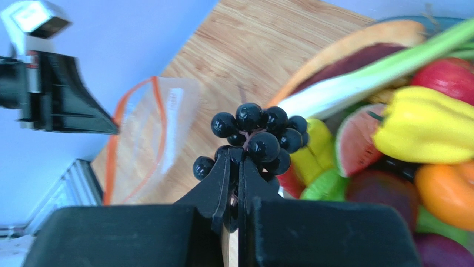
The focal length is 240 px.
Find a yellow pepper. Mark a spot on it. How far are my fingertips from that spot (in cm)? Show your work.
Where the fingertips would meet: at (232, 160), depth ≈ 14.9 cm
Yellow pepper: at (423, 134), depth ≈ 23.8 cm
Ahead = object depth − fingertip depth = 23.8 − 14.9 = 8.9 cm
Right of the fingertips ≈ 19.2 cm
Down from the fingertips ≈ -1.5 cm
Total distance = √(ahead² + right² + down²) = √(8.9² + 19.2² + (-1.5)²) = 21.2 cm
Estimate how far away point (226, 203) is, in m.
0.080
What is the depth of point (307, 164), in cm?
33.8
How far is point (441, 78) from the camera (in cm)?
26.5
